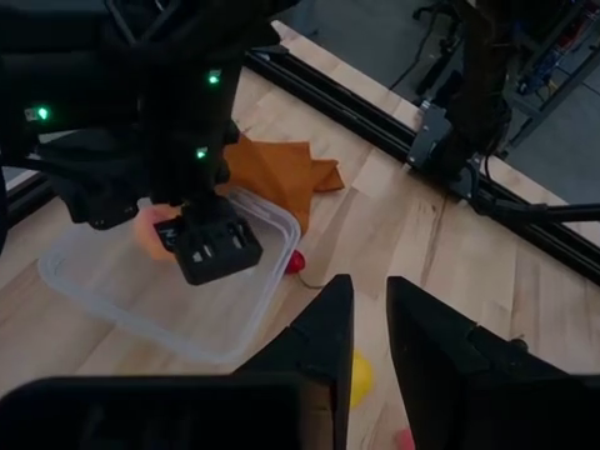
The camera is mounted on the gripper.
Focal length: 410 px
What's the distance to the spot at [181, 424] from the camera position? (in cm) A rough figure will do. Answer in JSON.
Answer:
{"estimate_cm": 4}
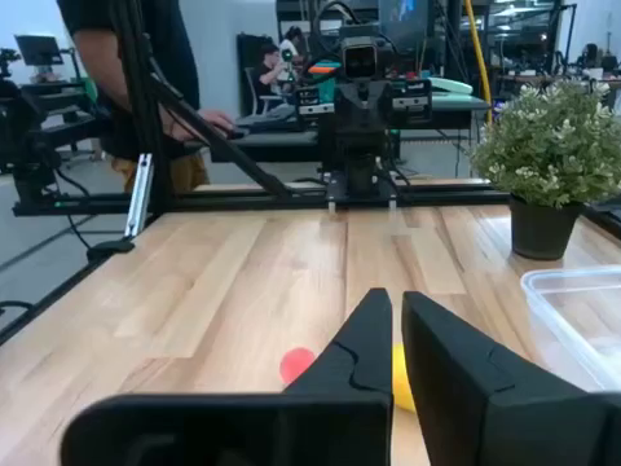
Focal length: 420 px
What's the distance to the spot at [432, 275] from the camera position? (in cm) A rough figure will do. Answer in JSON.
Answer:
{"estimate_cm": 50}
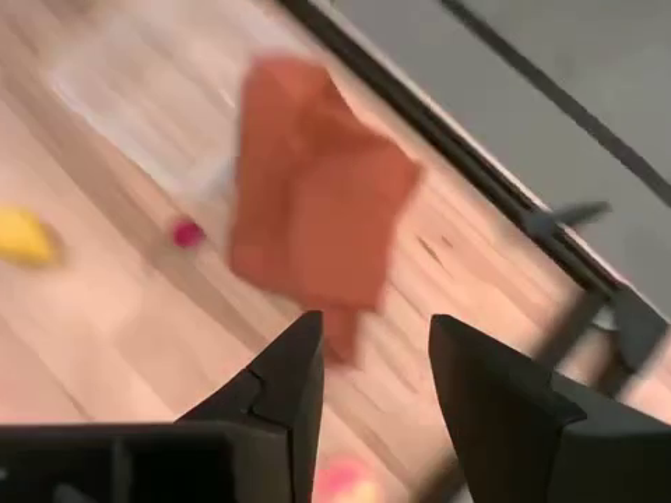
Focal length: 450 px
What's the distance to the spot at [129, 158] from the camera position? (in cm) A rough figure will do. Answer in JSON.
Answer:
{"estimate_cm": 41}
